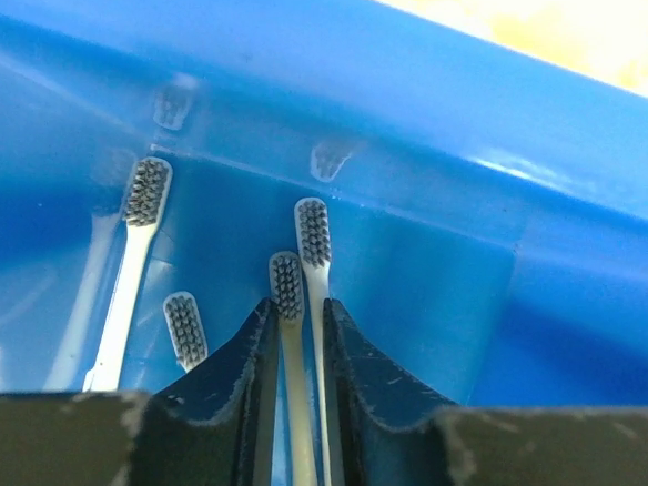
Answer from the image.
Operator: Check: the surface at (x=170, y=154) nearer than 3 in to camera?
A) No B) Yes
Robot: A
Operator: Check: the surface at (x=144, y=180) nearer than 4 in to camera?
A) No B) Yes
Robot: A
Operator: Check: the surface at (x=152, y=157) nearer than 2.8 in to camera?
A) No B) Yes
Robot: A
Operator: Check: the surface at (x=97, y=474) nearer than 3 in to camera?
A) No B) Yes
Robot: B
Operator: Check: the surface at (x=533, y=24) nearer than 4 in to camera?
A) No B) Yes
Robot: A
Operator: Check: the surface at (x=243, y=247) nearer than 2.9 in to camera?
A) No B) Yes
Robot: A
